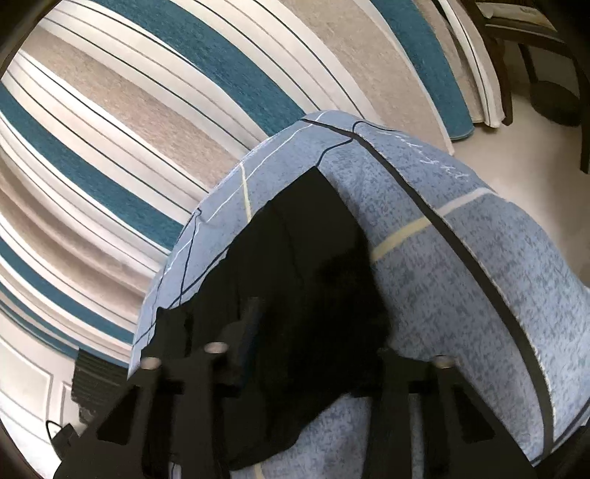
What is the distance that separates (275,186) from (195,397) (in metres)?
0.23

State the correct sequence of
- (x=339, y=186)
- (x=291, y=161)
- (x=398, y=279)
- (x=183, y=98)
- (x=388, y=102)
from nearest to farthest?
(x=398, y=279) → (x=339, y=186) → (x=291, y=161) → (x=183, y=98) → (x=388, y=102)

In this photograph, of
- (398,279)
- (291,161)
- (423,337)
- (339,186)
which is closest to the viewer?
(423,337)

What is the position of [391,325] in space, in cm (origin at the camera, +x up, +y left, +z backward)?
(-3.6, -4.5, -9.3)

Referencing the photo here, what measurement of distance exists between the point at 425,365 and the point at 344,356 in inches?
1.58

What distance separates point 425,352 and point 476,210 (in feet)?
0.27

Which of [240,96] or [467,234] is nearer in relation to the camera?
[467,234]

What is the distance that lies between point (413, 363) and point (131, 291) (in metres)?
0.90

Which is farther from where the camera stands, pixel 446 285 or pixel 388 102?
pixel 388 102

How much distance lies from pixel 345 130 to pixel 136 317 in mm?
914

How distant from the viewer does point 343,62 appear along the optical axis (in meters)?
0.37

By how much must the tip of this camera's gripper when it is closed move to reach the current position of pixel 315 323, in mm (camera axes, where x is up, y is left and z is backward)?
(-3, -10, 18)

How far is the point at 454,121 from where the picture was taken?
467 mm

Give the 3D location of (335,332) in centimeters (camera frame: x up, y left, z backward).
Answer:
(-4.2, -2.1, -10.5)

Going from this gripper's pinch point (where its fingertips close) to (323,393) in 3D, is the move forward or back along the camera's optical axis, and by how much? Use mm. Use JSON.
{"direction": "back", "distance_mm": 35}

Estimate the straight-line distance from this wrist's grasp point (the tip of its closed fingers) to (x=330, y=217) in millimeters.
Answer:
61

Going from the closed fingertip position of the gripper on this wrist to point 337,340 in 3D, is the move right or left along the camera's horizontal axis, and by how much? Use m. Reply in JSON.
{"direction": "right", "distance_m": 0.021}

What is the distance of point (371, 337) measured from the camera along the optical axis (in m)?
0.09

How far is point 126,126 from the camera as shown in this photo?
1.240 ft

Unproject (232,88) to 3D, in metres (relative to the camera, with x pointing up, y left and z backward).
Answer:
(0.324, 0.124, -0.368)

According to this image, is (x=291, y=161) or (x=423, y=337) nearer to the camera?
(x=423, y=337)

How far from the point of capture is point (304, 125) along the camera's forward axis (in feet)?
1.15

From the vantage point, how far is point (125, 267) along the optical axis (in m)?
0.59

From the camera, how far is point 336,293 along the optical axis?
113mm

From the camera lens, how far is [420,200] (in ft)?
0.39

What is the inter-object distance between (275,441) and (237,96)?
20.51 inches

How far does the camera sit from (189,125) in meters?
0.40
